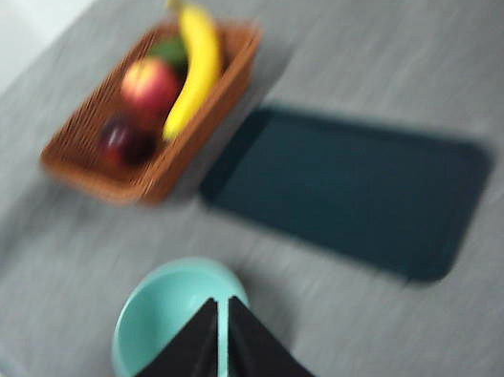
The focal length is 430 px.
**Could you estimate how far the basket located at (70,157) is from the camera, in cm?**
~57 cm

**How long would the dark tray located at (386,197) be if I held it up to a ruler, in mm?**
~266 mm

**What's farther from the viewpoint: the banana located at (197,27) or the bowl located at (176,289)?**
the banana

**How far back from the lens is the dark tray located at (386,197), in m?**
~0.41 m

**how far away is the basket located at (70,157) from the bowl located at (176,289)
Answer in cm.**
~27 cm

